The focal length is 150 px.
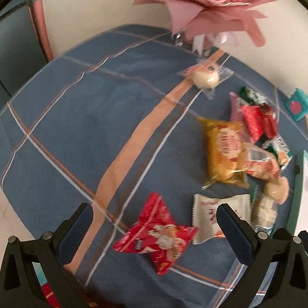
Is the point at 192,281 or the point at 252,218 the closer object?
the point at 192,281

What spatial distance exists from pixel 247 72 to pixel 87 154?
1.705 ft

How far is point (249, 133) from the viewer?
19.4 centimetres

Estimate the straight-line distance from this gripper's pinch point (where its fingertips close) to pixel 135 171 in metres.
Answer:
0.064

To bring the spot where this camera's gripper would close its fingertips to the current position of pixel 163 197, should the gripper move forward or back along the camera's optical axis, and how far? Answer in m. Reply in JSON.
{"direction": "forward", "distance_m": 0.045}

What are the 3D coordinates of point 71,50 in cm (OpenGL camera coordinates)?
(-26.8, 34.4, -32.7)

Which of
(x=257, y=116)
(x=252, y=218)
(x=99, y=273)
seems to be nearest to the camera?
(x=99, y=273)

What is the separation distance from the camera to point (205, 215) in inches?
6.14

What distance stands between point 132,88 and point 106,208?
0.206 meters

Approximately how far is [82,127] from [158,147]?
120 millimetres

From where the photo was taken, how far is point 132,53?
0.315 m

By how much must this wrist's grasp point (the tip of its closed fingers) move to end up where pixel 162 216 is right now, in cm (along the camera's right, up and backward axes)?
(0.8, -1.6, -0.1)

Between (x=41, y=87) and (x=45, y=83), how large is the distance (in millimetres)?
14

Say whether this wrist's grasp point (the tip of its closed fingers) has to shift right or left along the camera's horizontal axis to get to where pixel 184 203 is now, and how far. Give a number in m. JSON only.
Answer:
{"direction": "right", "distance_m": 0.038}

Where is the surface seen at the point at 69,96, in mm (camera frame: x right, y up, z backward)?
(-161, 112, -230)

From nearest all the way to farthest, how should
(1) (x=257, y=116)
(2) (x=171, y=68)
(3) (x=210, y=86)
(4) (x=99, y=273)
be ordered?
(4) (x=99, y=273) → (1) (x=257, y=116) → (3) (x=210, y=86) → (2) (x=171, y=68)

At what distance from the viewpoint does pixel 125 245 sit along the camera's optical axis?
11.3cm

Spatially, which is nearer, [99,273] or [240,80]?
[99,273]

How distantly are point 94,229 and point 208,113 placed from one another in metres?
0.255

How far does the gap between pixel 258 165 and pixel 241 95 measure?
190 mm

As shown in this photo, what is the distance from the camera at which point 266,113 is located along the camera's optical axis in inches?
8.23

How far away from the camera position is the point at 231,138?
16.6cm

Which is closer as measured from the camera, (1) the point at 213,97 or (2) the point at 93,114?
(2) the point at 93,114

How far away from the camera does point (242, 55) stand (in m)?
0.355

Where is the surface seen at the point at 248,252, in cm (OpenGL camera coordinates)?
(5.0, -5.1, -5.1)

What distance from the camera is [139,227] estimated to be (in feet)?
0.405

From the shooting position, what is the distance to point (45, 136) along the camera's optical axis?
191 mm
